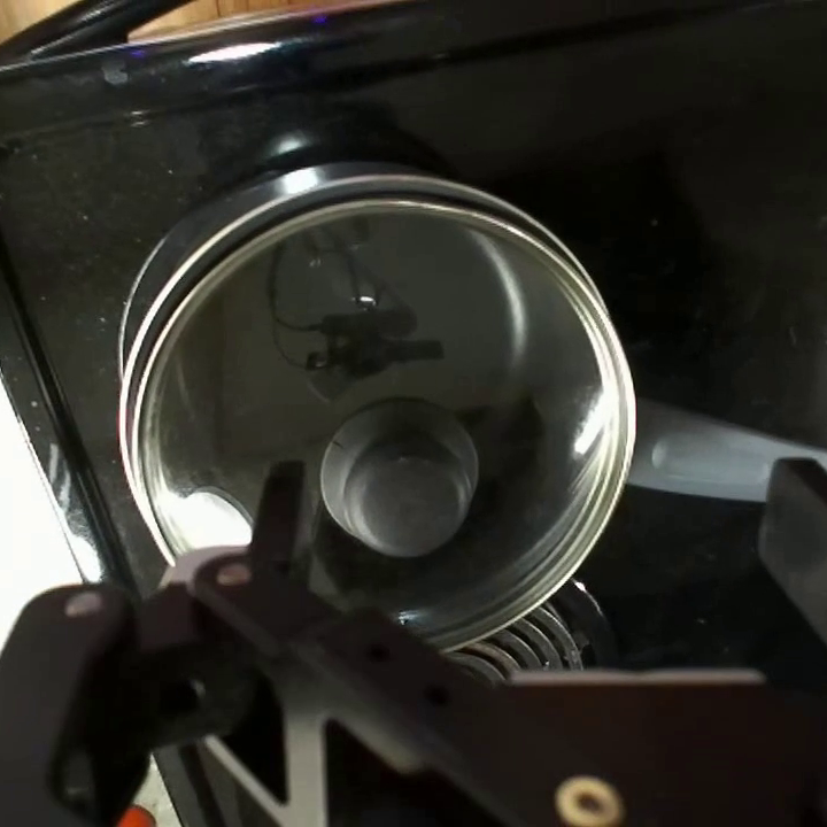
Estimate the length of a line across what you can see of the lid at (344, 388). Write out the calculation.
Physical size ≈ 18.8 cm
Edges: (162, 329), (623, 480)
Size in the image = sqrt((623 - 162)^2 + (480 - 329)^2) = 485 px
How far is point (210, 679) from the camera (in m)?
0.115
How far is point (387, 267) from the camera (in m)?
0.382
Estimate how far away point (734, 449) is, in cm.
35.9
